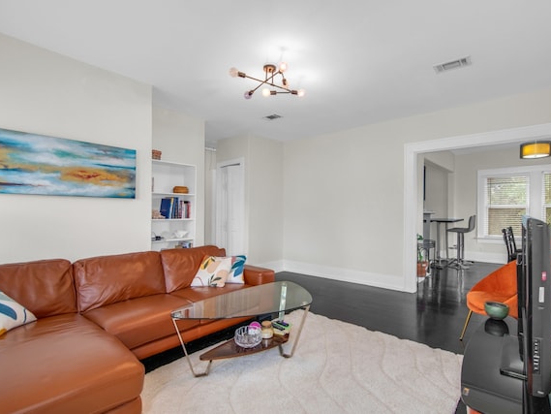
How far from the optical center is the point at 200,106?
13.6ft

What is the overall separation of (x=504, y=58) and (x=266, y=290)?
306 centimetres

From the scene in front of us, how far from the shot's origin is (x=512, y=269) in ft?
9.00

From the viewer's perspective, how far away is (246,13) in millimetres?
2245

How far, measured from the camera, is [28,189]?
108 inches

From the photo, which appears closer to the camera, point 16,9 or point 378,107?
point 16,9

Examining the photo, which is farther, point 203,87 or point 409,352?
point 203,87

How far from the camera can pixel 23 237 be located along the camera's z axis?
2.74 meters

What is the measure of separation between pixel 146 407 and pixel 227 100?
130 inches

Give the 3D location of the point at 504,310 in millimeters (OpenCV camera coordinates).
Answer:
(1584, 717, 2074)

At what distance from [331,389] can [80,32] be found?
332 cm

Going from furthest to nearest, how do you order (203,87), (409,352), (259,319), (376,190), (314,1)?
(376,190)
(203,87)
(259,319)
(409,352)
(314,1)

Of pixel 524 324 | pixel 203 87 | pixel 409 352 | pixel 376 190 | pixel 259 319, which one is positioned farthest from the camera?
pixel 376 190

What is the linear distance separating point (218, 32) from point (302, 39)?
689 mm

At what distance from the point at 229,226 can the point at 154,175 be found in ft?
6.81

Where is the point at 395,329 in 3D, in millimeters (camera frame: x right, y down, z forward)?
(1207, 1223, 3041)

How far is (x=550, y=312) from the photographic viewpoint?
1016 millimetres

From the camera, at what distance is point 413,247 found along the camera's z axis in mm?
4480

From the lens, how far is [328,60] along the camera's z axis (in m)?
2.89

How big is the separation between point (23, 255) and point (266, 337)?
2.24 metres

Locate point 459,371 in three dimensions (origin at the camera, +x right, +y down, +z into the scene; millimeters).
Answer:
(1327, 1185, 2169)

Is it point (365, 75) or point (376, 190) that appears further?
point (376, 190)

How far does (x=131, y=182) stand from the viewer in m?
3.38
